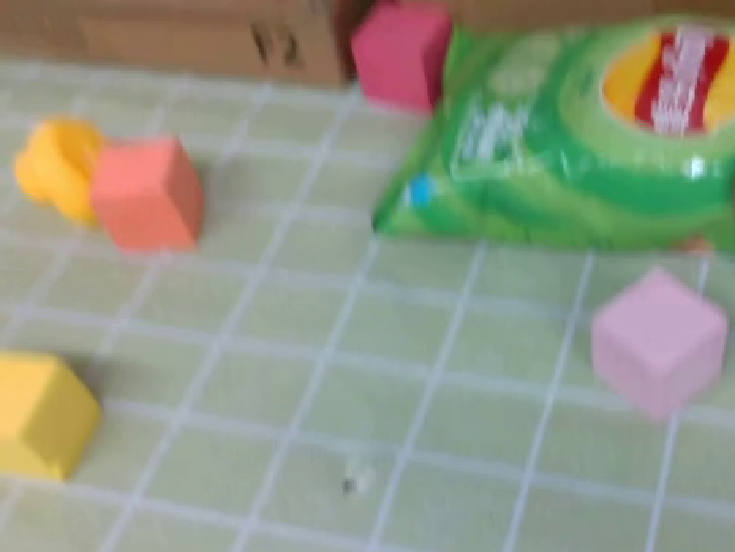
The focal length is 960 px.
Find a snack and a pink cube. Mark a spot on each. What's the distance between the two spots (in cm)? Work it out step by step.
Snack: at (666, 130), depth: about 37.5 cm
Pink cube: at (658, 339), depth: about 34.4 cm
Gap across the image: about 8.4 cm
Depth gap = 37.5 - 34.4 = 3.1 cm
Total distance = sqrt(gap across the image^2 + depth gap^2) = sqrt(8.4^2 + 3.1^2) = 9.0 cm
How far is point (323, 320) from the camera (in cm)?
41.1
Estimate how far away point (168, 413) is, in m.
0.390
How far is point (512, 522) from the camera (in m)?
0.347
